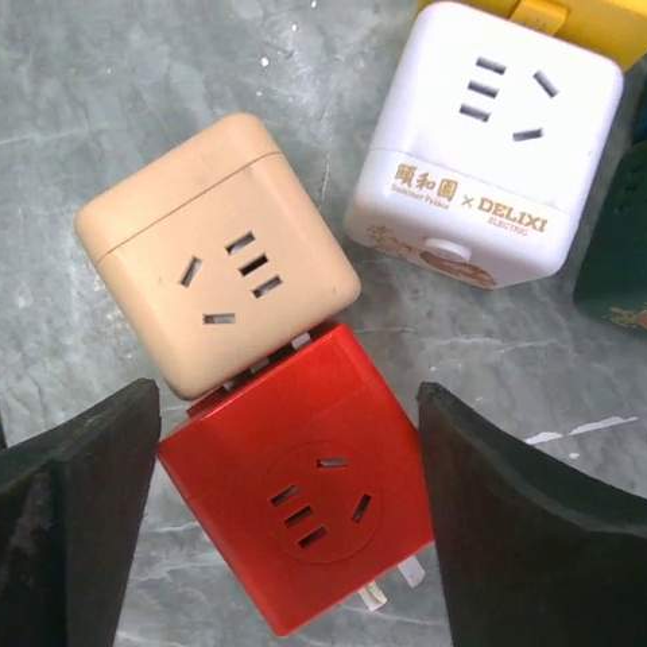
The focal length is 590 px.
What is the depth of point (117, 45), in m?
0.201
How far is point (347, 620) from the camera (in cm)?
20.7
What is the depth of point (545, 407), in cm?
20.5
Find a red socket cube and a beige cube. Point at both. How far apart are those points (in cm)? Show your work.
Red socket cube: at (301, 485), depth ≈ 14.6 cm
Beige cube: at (216, 250), depth ≈ 14.5 cm
Gap across the image ≈ 6.2 cm
Depth gap = 14.6 − 14.5 = 0.1 cm
Distance = √(gap across the image² + depth gap²) = √(6.2² + 0.1²) = 6.2 cm
